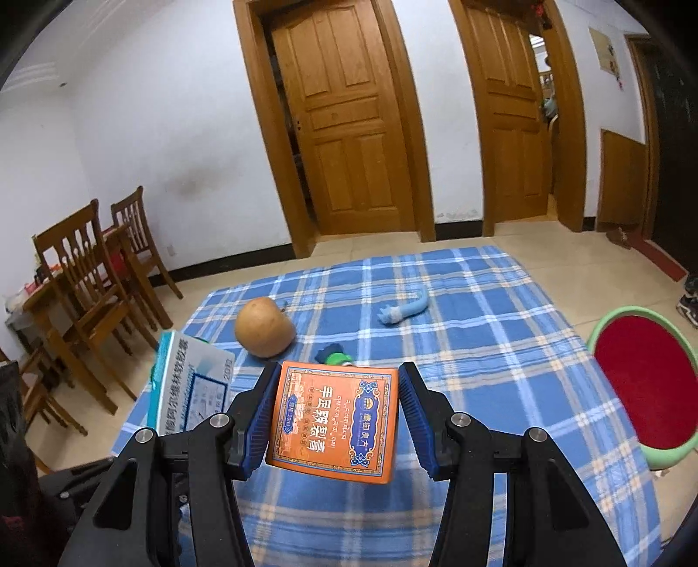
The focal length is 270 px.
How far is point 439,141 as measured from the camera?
1.360 m

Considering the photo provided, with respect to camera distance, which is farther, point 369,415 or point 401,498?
point 401,498

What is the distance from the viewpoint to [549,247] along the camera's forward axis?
1.397 m

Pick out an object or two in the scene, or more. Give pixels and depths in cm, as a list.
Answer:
- plaid cloth [502,349]: 23.7 cm

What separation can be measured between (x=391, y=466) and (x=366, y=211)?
201.2 cm

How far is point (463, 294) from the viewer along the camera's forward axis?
326 mm

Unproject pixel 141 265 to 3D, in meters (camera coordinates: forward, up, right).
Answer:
(1.298, 0.198, -1.220)

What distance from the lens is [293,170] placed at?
1.682 m

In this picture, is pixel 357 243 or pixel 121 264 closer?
pixel 121 264

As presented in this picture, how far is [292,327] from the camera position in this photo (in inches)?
11.67

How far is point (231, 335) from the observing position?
1.153ft

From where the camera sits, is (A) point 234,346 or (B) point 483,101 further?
(B) point 483,101

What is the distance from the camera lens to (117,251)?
1.116 meters

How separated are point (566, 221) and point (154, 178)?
133.01 inches

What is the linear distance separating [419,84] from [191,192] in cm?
171.0

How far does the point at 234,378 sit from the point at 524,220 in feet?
7.651

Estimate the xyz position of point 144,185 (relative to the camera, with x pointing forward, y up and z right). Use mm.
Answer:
(1623, 924, -1624)

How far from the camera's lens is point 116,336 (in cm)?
125.3
